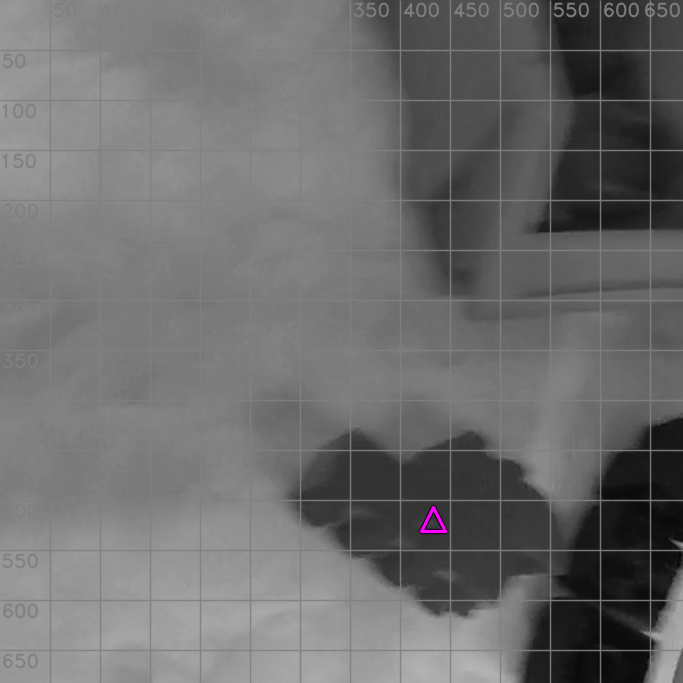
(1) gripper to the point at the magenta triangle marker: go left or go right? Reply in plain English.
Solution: Looks like right.
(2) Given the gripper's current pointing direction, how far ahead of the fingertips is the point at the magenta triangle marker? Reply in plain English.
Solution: Something like 9.6 centimetres.
